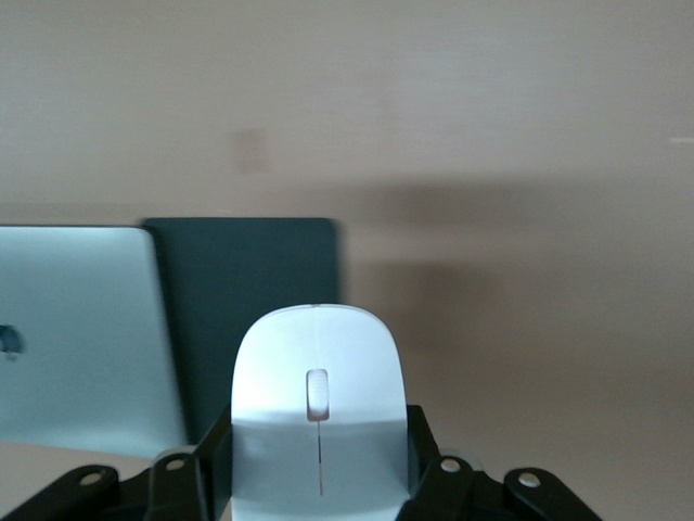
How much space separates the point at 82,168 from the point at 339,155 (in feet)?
0.659

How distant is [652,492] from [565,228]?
8.32 inches

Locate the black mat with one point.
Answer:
[255,315]

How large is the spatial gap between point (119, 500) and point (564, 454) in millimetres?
310

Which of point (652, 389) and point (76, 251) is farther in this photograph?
point (76, 251)

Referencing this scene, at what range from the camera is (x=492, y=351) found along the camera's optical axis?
298mm

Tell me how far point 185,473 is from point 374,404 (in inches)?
2.33

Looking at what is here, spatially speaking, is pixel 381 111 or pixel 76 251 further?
pixel 76 251

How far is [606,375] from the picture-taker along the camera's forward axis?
287 mm

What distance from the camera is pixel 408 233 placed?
0.937ft

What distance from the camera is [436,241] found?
0.283 m

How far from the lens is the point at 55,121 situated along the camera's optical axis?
311 millimetres

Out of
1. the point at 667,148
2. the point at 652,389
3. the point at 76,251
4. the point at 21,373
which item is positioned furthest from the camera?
the point at 21,373

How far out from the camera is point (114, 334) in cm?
34.3

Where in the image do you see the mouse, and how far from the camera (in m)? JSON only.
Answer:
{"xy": [317, 407], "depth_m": 0.137}

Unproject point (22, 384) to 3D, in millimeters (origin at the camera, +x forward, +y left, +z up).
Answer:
(376, 296, -108)

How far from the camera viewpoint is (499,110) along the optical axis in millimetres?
253

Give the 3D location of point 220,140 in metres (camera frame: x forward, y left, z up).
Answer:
(0.291, 0.090, 0.087)

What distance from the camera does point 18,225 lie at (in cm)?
34.2
